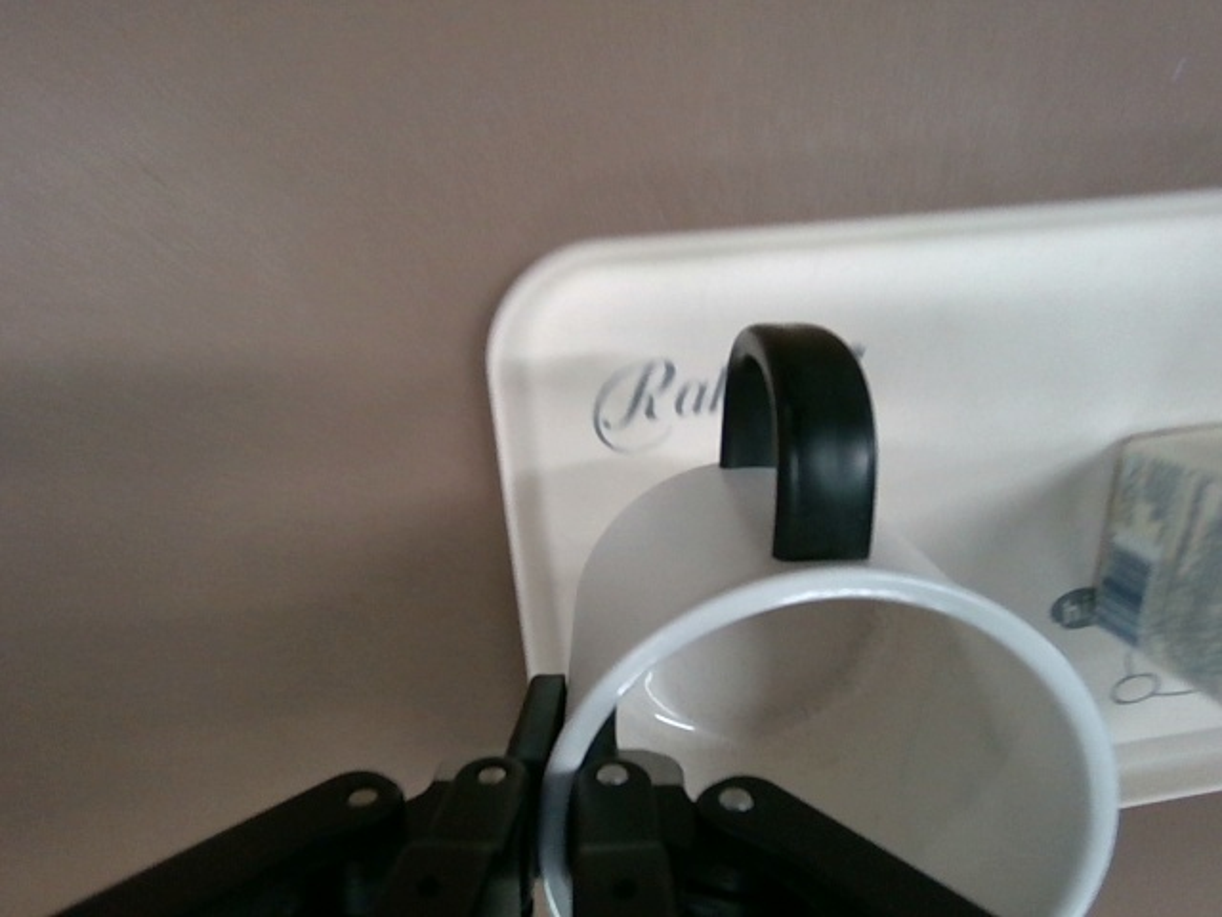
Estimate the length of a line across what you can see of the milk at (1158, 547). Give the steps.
Actual size ≈ 7.6 cm
Endpoints: (1158, 432), (1158, 665)
Size in pixels = 665 - 432 = 233 px
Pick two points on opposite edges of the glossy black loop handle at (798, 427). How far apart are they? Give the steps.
Actual size ≈ 4.1 cm
Endpoints: (798, 325), (798, 560)
Size in pixels = 560 - 325 = 235 px
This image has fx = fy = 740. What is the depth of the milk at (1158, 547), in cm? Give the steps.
Depth = focal length * actual size / size in pixels = 740 * 7.6 / 233 = 24.1 cm
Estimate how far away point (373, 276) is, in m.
0.213
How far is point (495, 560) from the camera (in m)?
0.238
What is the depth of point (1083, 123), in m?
0.226
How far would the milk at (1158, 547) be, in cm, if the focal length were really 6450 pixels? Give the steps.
Depth = focal length * actual size / size in pixels = 6450 * 7.6 / 233 = 210.4 cm
